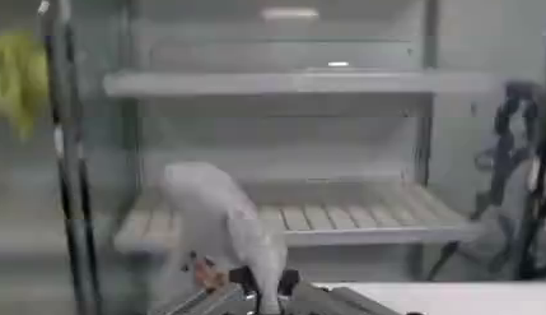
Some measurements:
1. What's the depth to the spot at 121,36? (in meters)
Around 1.172 m.
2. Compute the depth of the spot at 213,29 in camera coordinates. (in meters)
Roughly 1.268 m.
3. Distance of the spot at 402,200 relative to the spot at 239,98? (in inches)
The distance is about 22.4 in.
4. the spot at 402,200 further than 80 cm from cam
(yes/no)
yes
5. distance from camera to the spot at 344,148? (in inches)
Estimated at 54.7 in.
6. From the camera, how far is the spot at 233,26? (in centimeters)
I'd say 127.6 cm.
